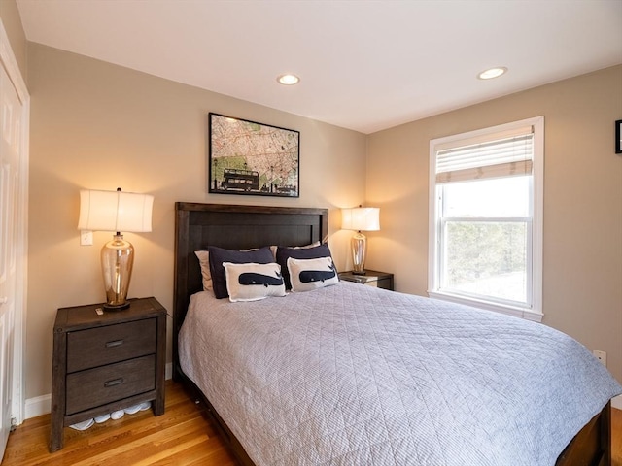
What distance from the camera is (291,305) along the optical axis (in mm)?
2205

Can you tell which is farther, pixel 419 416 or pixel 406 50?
pixel 406 50

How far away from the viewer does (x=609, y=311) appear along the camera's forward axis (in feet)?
7.53

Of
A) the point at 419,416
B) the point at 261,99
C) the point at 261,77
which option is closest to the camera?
the point at 419,416

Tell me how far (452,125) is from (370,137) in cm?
105

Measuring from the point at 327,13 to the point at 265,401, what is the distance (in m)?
1.96

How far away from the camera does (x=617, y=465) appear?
1.72 m

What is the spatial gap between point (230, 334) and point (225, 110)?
1.97 m

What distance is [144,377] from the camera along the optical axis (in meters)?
2.07

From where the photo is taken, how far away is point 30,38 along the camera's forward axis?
2002mm

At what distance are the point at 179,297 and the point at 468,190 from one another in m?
2.81

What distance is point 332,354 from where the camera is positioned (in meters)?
1.38

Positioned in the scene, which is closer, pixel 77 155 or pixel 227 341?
pixel 227 341

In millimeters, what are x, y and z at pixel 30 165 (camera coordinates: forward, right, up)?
(2037, -1775, 428)

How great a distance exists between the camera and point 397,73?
241cm

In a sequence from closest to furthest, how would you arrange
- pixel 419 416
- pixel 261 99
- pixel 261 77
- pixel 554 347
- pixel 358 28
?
1. pixel 419 416
2. pixel 554 347
3. pixel 358 28
4. pixel 261 77
5. pixel 261 99

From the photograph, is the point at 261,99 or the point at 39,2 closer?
the point at 39,2

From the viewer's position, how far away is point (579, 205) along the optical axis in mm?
2418

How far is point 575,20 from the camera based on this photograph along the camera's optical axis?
1.77 meters

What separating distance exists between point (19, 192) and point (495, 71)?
328 centimetres

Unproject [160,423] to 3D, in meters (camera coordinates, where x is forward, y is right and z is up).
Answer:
(2.03, -0.95, -1.21)

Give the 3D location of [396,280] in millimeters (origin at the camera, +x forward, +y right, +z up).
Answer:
(3721, 984, -545)

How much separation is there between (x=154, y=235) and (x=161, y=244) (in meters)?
0.09
